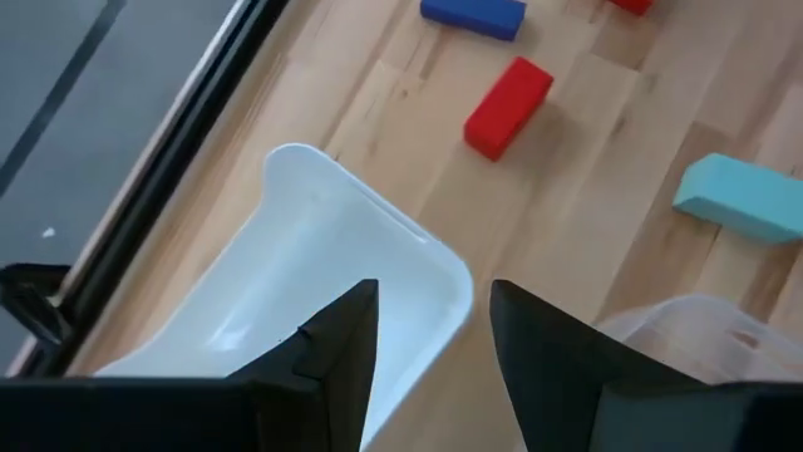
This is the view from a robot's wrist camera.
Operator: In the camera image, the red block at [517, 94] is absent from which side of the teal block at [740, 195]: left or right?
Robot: right
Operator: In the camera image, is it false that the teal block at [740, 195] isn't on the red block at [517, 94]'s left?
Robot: no
